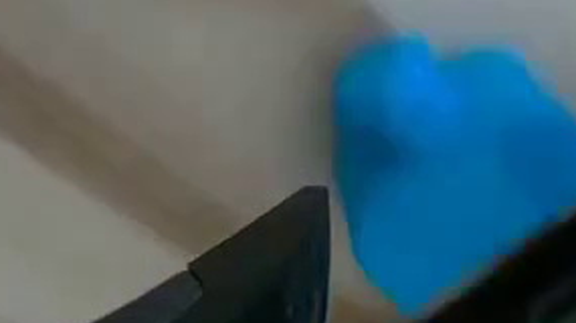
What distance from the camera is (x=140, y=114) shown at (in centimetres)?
17.2

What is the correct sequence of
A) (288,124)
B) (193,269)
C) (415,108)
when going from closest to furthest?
(193,269) → (415,108) → (288,124)

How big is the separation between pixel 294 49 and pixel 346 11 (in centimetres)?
1.6

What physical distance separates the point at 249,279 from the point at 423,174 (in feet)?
0.305

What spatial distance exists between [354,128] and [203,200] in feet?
0.166

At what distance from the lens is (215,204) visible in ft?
0.624

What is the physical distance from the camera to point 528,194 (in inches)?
6.59

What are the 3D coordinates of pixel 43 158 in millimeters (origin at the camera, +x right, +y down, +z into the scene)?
(-60, -1, 177)

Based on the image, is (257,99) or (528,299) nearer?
(257,99)

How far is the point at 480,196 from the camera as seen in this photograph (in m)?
0.165

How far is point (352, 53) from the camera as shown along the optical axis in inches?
6.64

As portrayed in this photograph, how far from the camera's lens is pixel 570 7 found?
166mm

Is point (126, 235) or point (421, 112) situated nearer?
point (421, 112)

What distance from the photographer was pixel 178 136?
0.581 feet

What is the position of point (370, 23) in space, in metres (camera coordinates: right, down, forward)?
(0.021, -0.035, 0.164)

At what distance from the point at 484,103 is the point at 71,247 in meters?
0.117

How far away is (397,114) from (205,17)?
51 millimetres

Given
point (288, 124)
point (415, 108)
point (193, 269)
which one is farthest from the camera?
point (288, 124)

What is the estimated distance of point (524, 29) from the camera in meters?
0.169

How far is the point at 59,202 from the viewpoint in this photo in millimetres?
185

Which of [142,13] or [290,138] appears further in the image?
[290,138]

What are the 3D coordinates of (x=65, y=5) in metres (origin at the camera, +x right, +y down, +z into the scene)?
(-0.049, -0.035, 0.155)

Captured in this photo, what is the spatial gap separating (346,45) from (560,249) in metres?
0.101
